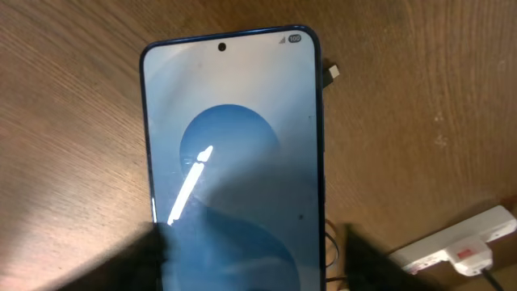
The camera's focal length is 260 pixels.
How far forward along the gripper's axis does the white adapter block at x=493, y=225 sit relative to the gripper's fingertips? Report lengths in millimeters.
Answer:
Approximately 214 mm.
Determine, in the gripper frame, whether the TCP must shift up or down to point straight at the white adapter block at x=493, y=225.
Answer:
Move the gripper down.
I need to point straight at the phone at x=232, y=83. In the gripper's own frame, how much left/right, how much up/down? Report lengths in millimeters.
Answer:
The gripper should go 7 mm to the left and 54 mm up.
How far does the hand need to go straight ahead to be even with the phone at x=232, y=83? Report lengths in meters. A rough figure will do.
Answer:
0.01 m ahead.
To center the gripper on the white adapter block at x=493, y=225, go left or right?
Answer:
Right, that's it.
